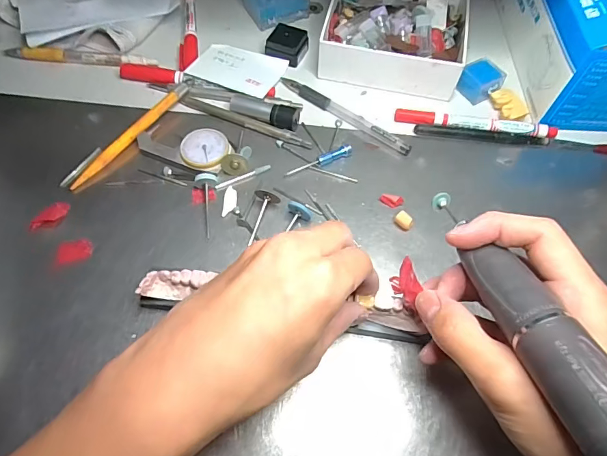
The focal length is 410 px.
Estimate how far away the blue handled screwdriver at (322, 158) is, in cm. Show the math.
Opposite edges: (285, 175), (351, 148)
Real size parallel to the image plane ~ 5.8 cm
Size in pixels = sqrt((351 - 285)**2 + (175 - 148)**2) = 71 px
Distance from the camera = focal length * real size / size in pixels = 410 * 5.8 / 71 = 33.5 cm
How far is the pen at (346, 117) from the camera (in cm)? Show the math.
Opposite edges: (280, 78), (409, 151)
Real size parallel to the image plane ~ 12.9 cm
Size in pixels = sqrt((409 - 280)**2 + (151 - 78)**2) = 148 px
Distance from the camera = focal length * real size / size in pixels = 410 * 12.9 / 148 = 35.7 cm
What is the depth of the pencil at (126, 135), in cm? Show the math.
Opposite edges: (70, 190), (186, 85)
Real size parallel to the image plane ~ 12.8 cm
Size in pixels = sqrt((186 - 70)**2 + (190 - 85)**2) = 156 px
Distance from the camera = focal length * real size / size in pixels = 410 * 12.8 / 156 = 33.6 cm
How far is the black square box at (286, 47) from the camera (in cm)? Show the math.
Opposite edges: (268, 35), (305, 53)
Real size parallel to the image plane ~ 3.9 cm
Size in pixels = sqrt((305 - 268)**2 + (53 - 35)**2) = 41 px
Distance from the camera = focal length * real size / size in pixels = 410 * 3.9 / 41 = 39.0 cm
